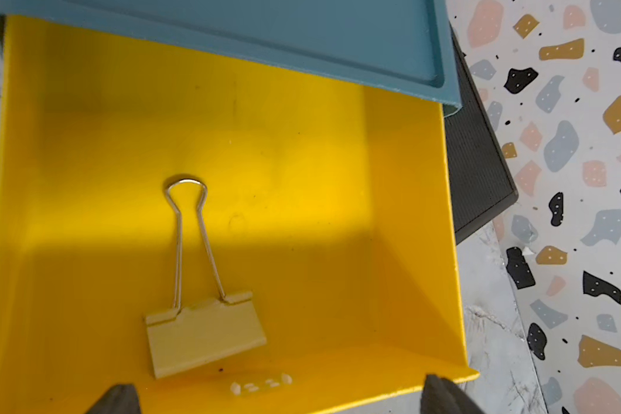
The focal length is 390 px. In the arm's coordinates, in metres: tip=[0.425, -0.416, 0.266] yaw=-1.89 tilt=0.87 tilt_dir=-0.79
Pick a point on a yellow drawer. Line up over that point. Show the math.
Yellow drawer: pixel (335, 177)
Where the gripper would land: (192, 358)
Error right in the image ~ 0.075 m
Error up in the image ~ 0.080 m
Image right, in the arm's axes = (cos(yaw), sin(yaw)) = (cos(-1.89), sin(-1.89)) = (-0.314, -0.949)
Image up, in the arm's axes = (-sin(yaw), cos(yaw)) = (0.949, -0.314)
Move = error right * image right + error up * image up = 0.075 * (-0.314, -0.949) + 0.080 * (0.949, -0.314) = (0.052, -0.096) m
Goal = tip + move = (0.425, -0.416) + (0.052, -0.096) = (0.477, -0.512) m
Length of the move = sqrt(0.052**2 + (-0.096)**2) = 0.109 m
Lined up already (within 0.02 m)? 0.109 >= 0.02, so no
